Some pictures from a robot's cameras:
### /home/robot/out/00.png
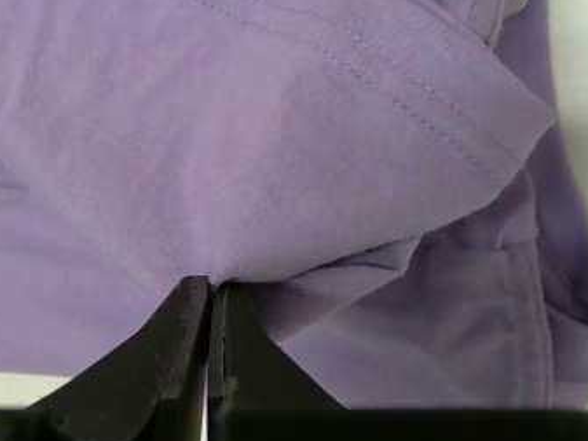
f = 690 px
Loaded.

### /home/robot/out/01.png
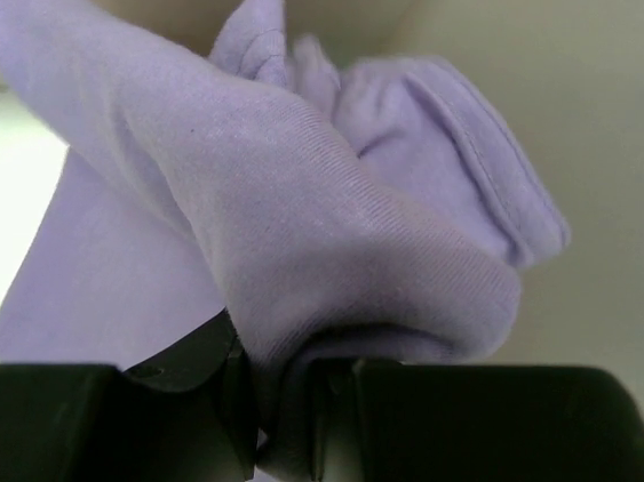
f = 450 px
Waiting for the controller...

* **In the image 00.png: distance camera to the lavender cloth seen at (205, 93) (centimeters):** 18.2
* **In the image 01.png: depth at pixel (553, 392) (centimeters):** 3.4
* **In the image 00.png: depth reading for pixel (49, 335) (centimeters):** 25.7
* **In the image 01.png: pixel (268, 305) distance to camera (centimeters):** 8.4
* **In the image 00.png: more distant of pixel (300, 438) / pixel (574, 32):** pixel (574, 32)
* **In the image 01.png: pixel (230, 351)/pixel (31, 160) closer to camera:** pixel (230, 351)
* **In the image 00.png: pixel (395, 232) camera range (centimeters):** 15.3
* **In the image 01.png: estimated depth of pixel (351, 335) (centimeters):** 8.6
